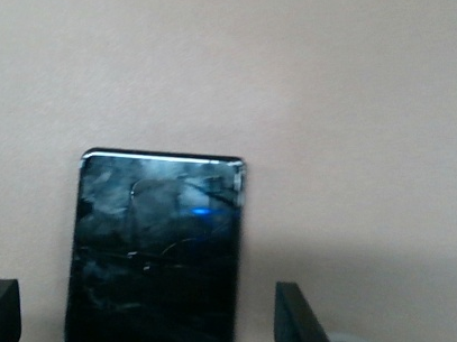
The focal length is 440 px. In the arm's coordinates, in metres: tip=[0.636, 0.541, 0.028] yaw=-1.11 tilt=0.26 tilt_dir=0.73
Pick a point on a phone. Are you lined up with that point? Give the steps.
Phone: pixel (156, 239)
Where the gripper would land: (159, 279)
Offset right in the image: about -0.001 m
Offset up in the image: about 0.017 m
Image right, in the arm's axes = (cos(yaw), sin(yaw)) = (cos(-1.11), sin(-1.11)) = (0.445, -0.896)
Image up, in the arm's axes = (-sin(yaw), cos(yaw)) = (0.896, 0.445)
Move = offset right * image right + offset up * image up = -0.001 * (0.445, -0.896) + 0.017 * (0.896, 0.445) = (0.015, 0.008) m
Goal = tip + move = (0.636, 0.541) + (0.015, 0.008) = (0.651, 0.549) m
Distance to move = sqrt(0.015^2 + 0.008^2) = 0.017 m
Lined up (within 0.02 m)? 0.017 < 0.02, so yes
